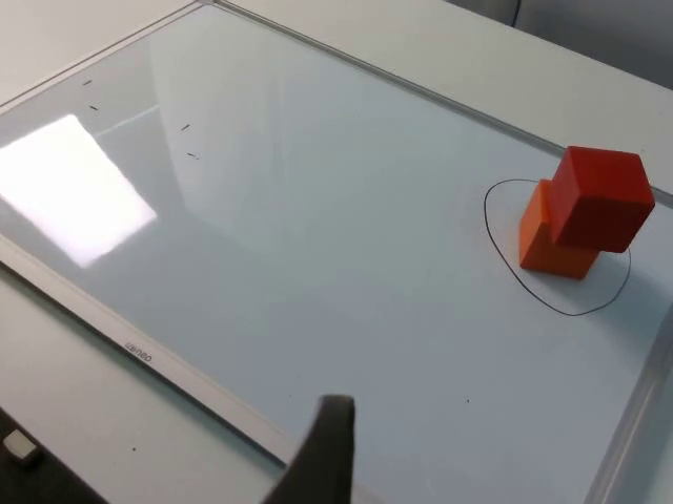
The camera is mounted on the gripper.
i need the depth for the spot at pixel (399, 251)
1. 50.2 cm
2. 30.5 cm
1. 50.2 cm
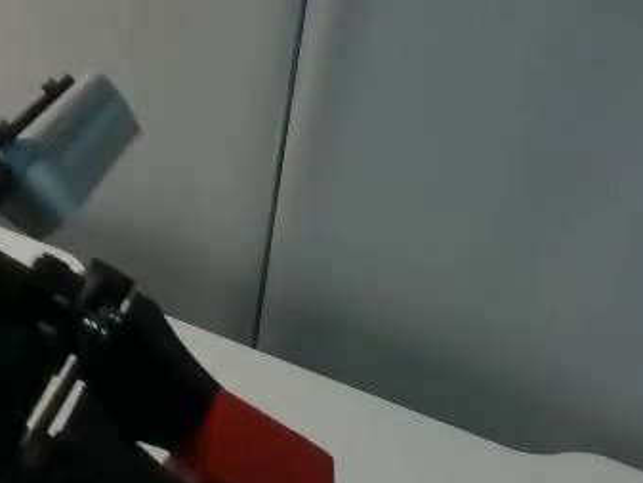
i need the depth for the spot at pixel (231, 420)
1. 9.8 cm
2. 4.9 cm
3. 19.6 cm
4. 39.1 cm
4. 39.1 cm
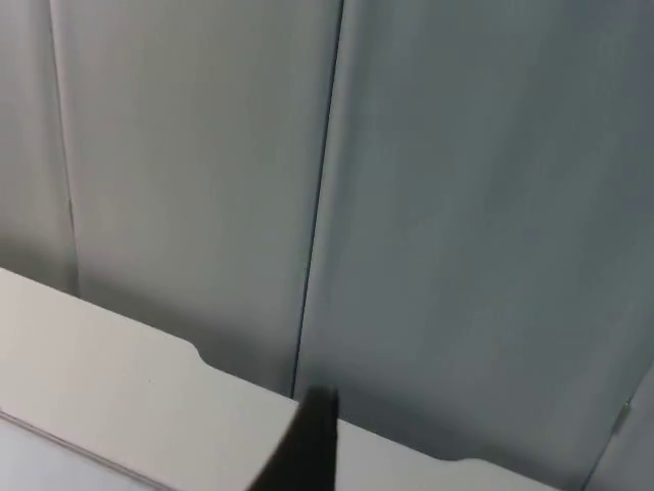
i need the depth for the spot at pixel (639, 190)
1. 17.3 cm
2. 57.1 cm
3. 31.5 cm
2. 57.1 cm
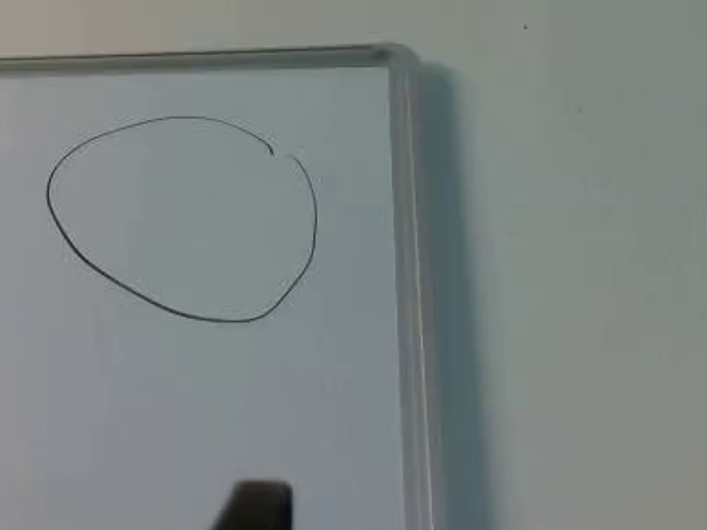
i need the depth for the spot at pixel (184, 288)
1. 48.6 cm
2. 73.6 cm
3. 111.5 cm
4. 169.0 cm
1. 48.6 cm
